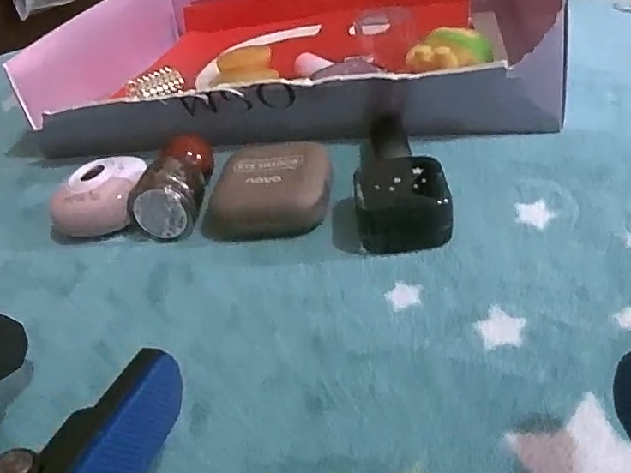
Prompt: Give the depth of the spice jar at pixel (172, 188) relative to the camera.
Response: around 19.7 centimeters

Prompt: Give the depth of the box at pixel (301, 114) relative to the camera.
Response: around 24.4 centimeters

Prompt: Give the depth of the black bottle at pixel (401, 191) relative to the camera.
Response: around 18.6 centimeters

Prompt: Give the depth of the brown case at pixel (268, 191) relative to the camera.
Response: around 19.9 centimeters

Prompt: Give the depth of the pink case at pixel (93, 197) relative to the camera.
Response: around 20.2 centimeters

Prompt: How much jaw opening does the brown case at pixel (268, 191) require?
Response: around 4.8 centimeters

